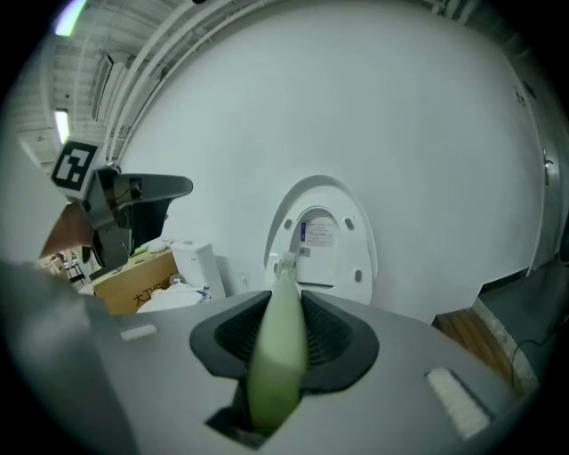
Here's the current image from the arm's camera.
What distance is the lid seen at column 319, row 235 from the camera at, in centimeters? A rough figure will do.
53cm from the camera.
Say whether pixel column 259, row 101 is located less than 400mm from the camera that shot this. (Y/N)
N
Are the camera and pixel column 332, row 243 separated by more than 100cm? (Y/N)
N
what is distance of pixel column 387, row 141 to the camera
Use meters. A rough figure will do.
Its depth is about 0.42m.
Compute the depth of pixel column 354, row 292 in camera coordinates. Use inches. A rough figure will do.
The depth is 15in.
